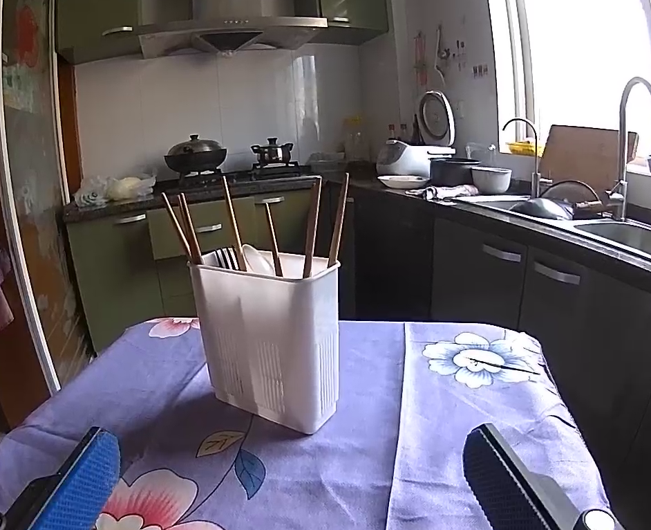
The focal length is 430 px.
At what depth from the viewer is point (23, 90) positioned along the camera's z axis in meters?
1.27

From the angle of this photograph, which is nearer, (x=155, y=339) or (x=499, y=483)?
(x=499, y=483)

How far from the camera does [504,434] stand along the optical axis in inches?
14.33

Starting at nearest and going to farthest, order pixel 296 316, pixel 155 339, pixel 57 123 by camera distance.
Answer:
1. pixel 296 316
2. pixel 155 339
3. pixel 57 123

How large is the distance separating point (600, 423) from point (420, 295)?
2.566ft

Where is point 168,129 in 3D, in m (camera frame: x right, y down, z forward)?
(-0.864, -0.791, 2.223)

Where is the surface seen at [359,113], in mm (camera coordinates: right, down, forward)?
(228, -967, 2595)

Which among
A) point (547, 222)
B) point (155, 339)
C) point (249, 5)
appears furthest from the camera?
point (249, 5)

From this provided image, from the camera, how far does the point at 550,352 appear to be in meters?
0.86

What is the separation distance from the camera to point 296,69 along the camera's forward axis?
2.40 metres

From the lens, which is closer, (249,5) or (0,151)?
(0,151)

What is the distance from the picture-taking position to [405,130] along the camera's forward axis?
7.262ft

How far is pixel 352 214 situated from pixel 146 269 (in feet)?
3.18

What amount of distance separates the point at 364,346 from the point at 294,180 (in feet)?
5.11

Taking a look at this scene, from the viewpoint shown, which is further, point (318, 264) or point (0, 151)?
point (0, 151)

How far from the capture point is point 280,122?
8.024 feet

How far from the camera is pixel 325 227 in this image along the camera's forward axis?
2099mm

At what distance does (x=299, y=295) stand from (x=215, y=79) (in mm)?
2289

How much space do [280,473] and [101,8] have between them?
2.22m

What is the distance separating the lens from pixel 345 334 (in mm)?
589

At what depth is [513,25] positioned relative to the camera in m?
1.54

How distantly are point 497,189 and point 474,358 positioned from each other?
1046mm

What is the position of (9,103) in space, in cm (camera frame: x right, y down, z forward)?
(-110.6, -63.0, 114.5)
